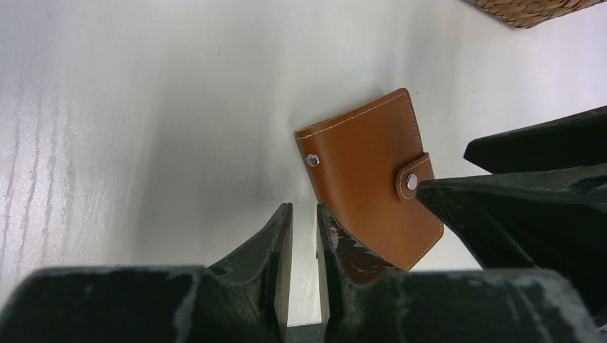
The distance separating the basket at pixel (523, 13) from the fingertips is 24.7 cm.
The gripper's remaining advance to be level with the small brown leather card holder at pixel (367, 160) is 3.2 cm.
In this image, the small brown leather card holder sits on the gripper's right.
